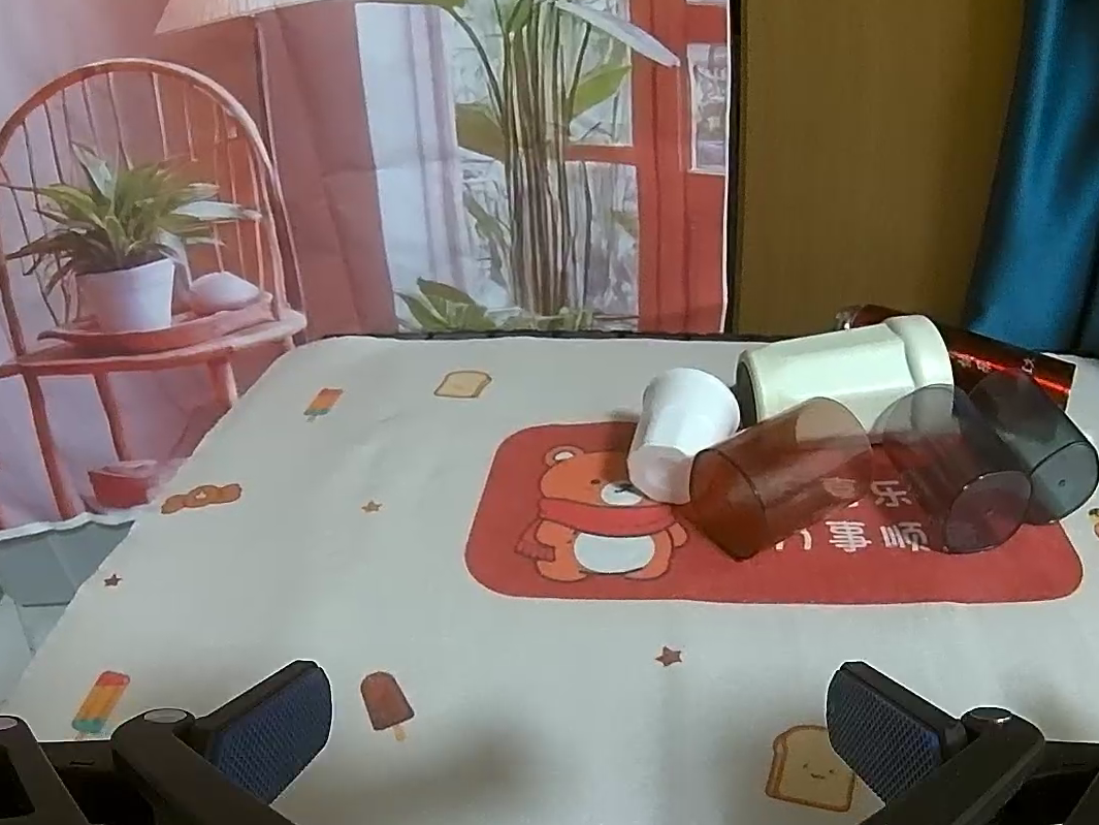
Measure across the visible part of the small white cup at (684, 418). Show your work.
True size: about 8.4 cm
Opposite edges: (635, 488), (714, 376)
Size in the image = sqrt((714 - 635)^2 + (488 - 376)^2) = 137 px
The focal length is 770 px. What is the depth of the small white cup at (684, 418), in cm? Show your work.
Distance = focal length * true size / size in the image = 770 * 8.4 / 137 = 47.2 cm
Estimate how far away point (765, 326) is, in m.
0.835
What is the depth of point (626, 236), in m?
0.798
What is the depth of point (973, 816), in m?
0.070
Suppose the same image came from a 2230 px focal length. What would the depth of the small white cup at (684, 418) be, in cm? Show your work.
Distance = focal length * true size / size in the image = 2230 * 8.4 / 137 = 136.7 cm
